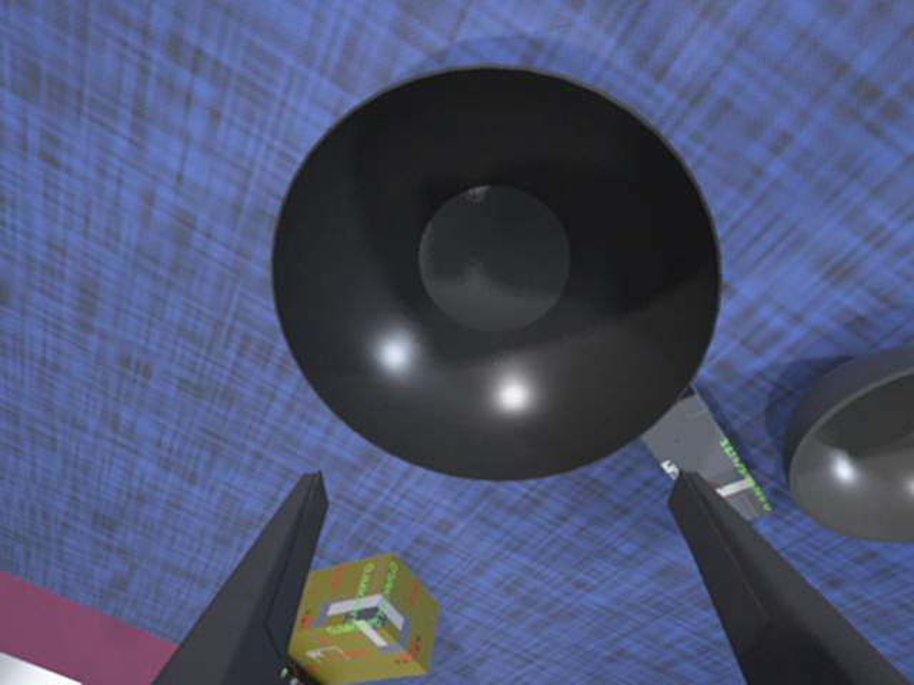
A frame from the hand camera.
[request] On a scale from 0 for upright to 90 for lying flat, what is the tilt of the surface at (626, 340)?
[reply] 36°
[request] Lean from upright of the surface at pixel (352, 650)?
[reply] 90°
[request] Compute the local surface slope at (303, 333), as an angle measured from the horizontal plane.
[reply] 82°
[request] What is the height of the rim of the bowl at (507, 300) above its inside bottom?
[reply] 2.6 in
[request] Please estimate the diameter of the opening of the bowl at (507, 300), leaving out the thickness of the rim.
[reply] 6.3 in
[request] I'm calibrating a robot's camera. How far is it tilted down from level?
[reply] 60°
